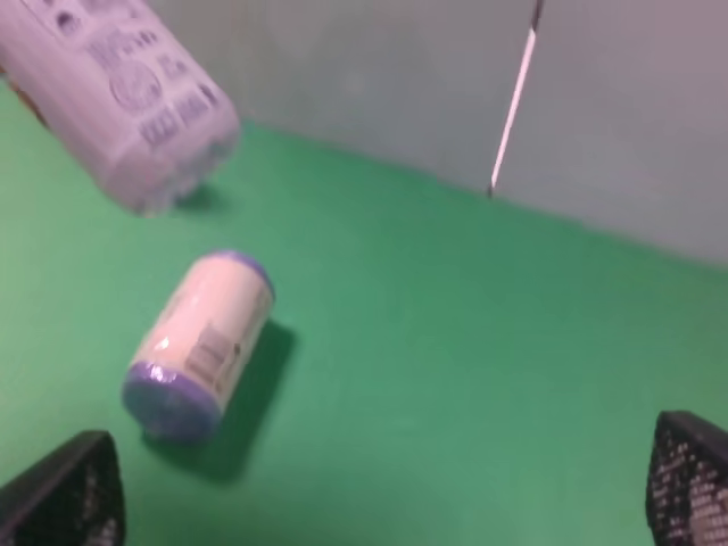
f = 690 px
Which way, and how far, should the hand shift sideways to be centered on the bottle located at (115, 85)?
left by 73mm

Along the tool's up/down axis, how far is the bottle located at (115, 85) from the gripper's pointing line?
up by 46mm

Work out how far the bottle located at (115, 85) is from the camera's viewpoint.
205mm

